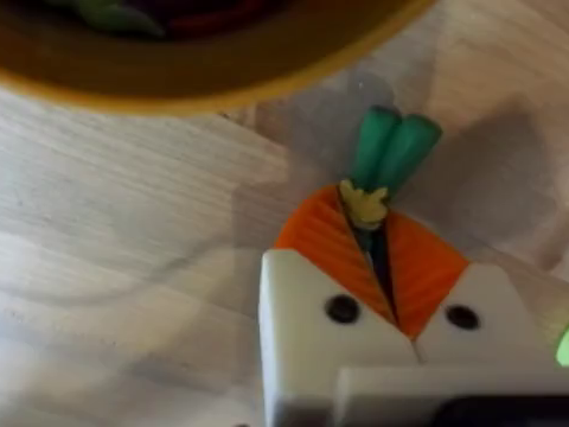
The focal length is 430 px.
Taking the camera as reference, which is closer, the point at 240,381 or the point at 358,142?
the point at 358,142

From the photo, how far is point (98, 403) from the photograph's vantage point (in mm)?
238

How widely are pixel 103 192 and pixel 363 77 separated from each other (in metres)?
0.127

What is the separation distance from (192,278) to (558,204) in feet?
0.622

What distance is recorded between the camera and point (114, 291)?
21.2 cm

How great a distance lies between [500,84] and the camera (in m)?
0.203

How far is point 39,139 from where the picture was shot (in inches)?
7.07

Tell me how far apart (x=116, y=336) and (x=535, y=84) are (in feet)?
0.778

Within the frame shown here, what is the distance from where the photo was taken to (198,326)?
0.228 metres

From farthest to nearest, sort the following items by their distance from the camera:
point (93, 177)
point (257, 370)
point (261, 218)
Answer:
1. point (257, 370)
2. point (261, 218)
3. point (93, 177)

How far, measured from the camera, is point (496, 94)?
20.5 cm

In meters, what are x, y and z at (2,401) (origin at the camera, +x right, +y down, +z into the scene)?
(-0.158, 0.105, 0.228)

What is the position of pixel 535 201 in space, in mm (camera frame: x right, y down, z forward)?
(125, -6, 229)

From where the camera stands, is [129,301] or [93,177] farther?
[129,301]

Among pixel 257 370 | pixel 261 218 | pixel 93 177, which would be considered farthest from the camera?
pixel 257 370

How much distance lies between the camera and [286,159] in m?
0.200

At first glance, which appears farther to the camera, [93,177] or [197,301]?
[197,301]

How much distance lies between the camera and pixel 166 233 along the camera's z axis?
20.5 cm

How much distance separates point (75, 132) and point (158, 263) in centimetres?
7.3

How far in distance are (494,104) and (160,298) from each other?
0.606ft

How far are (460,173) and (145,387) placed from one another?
0.664 ft

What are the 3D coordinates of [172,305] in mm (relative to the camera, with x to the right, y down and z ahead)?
(-59, 48, 221)

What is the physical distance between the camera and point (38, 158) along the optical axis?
0.182m
